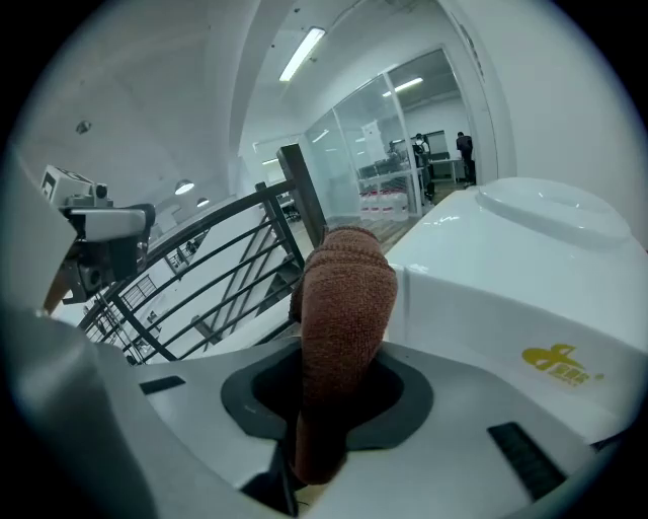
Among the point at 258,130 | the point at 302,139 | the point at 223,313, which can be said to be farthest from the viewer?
the point at 302,139

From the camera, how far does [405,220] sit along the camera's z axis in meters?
2.318

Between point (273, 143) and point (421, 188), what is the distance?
3411 millimetres

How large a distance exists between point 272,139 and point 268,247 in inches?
133.59

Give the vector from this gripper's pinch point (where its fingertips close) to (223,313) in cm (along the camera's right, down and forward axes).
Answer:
(-184.4, 88.5, 223.7)

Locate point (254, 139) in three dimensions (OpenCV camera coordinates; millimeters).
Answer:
(-1623, -2717, 2703)

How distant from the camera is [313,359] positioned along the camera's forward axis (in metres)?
0.073

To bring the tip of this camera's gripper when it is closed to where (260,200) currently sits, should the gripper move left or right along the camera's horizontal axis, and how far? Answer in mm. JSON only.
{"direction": "left", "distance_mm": 466}

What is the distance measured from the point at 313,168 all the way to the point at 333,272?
4.394 m

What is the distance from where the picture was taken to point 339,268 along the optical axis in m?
0.078

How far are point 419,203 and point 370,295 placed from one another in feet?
8.992

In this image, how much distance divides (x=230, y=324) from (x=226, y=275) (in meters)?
0.435

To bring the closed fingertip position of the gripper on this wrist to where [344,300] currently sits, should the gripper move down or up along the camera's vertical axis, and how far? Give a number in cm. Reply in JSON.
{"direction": "up", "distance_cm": 3.4}

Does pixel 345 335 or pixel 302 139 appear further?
pixel 302 139

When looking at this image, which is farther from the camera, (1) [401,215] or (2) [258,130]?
(2) [258,130]

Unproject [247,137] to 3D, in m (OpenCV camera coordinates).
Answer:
(-1.750, -2.714, 2.597)

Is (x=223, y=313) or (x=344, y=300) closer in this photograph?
(x=344, y=300)

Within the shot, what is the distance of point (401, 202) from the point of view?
220.7 centimetres

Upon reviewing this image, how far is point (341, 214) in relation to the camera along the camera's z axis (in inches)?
155.18

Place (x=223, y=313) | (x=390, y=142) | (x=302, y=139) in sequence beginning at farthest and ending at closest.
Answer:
(x=302, y=139)
(x=223, y=313)
(x=390, y=142)

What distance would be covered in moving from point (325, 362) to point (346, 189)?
367.7cm

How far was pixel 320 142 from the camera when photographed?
10.117 feet

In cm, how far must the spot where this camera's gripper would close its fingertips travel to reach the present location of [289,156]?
125.1

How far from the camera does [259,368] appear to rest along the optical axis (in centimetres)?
6.1

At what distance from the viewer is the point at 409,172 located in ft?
6.710

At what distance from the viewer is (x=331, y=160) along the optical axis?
3167mm

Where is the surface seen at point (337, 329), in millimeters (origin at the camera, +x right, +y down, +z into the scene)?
(5, 34, 71)
